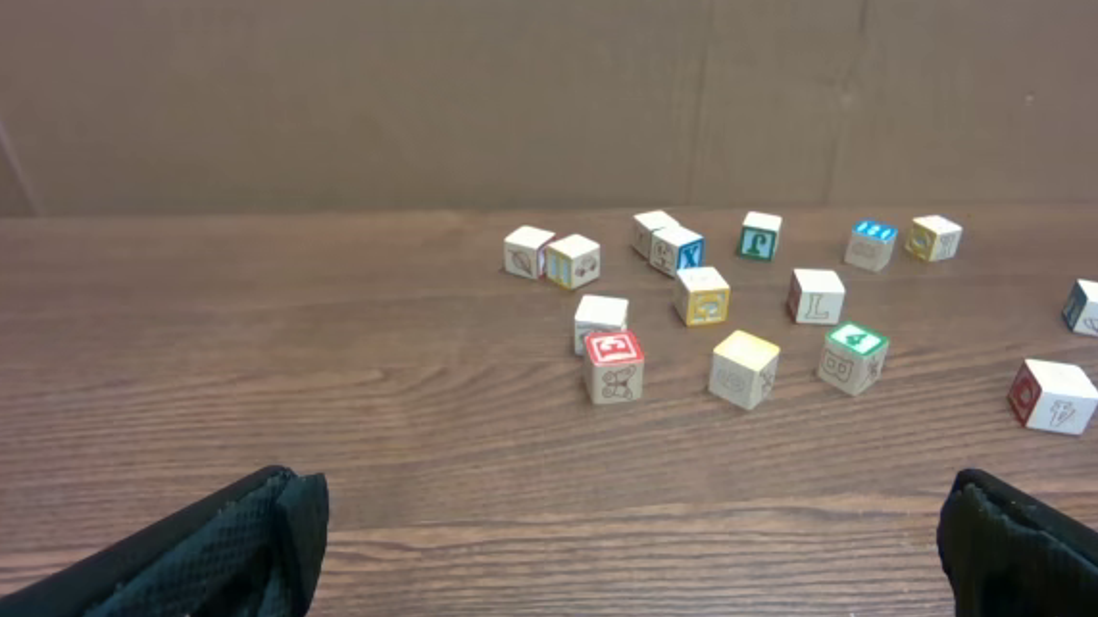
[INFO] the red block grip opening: 3.3 cm
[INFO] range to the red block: 35.8 cm
